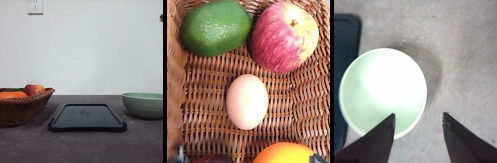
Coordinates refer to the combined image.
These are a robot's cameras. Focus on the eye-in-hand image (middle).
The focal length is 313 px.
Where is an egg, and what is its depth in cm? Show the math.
Position in the image: (248, 101)
Endpoints: (247, 74), (247, 130)
Size in the image = 130 - 74 = 56 px
Physical size ≈ 5.8 cm
Distance from the camera = focal length · physical size / size in the image = 313 · 5.8 / 56 = 32.4 cm
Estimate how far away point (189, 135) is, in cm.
32.1
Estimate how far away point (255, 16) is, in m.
0.389
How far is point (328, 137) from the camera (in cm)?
32.8
